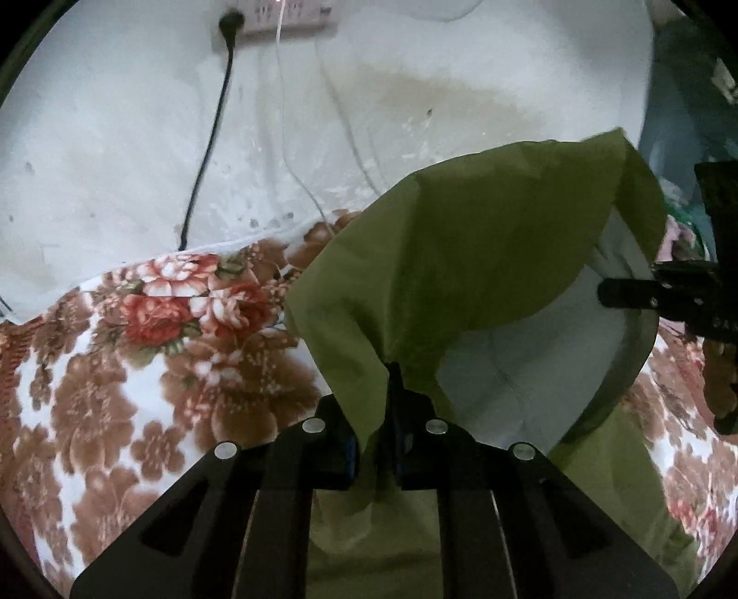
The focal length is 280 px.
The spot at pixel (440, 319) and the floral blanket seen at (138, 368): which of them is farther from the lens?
the floral blanket seen at (138, 368)
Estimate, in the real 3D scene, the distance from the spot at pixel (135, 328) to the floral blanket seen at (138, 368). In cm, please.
7.1 cm
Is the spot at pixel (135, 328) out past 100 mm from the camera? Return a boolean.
true
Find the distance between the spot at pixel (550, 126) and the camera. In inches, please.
18.8 in
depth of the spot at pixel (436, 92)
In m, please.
0.382 m
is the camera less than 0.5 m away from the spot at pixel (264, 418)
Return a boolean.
true
